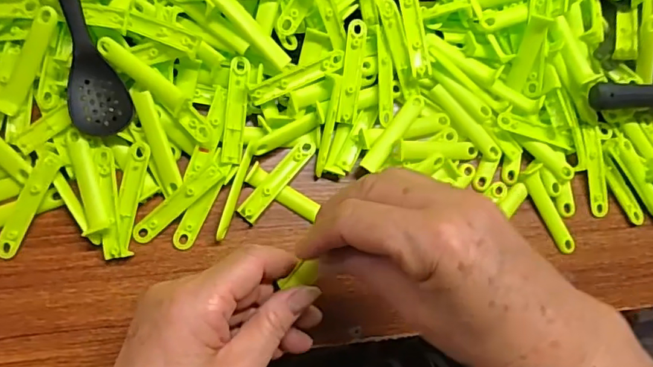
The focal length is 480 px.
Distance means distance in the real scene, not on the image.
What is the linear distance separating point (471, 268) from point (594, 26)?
280 millimetres

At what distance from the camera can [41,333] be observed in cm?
31.9

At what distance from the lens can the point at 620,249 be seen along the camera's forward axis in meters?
0.396

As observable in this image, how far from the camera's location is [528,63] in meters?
0.383

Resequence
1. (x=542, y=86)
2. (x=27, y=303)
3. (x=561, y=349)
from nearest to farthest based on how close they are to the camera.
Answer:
(x=561, y=349)
(x=27, y=303)
(x=542, y=86)

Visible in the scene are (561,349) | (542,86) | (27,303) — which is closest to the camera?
(561,349)

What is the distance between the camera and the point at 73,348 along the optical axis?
12.64 inches

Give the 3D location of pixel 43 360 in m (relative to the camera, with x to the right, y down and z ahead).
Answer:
(-0.187, 0.117, 0.317)

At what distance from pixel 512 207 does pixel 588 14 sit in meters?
0.169

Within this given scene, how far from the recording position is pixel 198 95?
0.353m

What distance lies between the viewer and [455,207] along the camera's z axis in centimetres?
21.5

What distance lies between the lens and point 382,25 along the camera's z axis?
361 millimetres

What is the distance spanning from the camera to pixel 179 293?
0.240 metres

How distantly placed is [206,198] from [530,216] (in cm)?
25.5

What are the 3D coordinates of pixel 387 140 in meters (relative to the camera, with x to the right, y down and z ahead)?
(0.047, -0.032, 0.365)

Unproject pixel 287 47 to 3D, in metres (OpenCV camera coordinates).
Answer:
(-0.029, -0.100, 0.352)

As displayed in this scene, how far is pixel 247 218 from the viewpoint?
345 millimetres

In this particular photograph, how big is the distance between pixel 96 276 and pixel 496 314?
0.263 m

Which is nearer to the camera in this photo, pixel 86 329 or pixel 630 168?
pixel 86 329

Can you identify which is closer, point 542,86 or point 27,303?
point 27,303

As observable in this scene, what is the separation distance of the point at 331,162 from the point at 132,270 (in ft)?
0.532

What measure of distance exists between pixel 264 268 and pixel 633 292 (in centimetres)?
31.0
